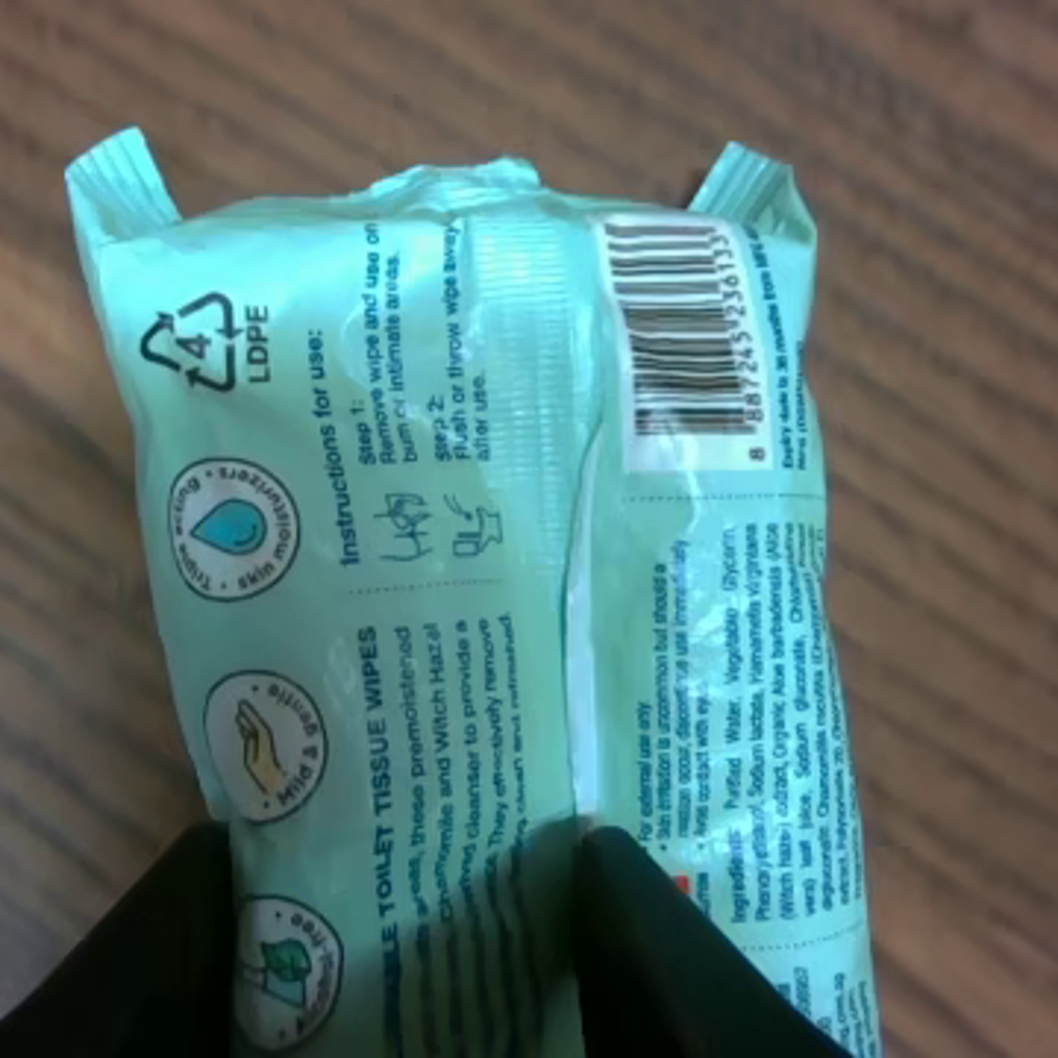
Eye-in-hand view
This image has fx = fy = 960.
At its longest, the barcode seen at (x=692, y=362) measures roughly 3 centimetres.
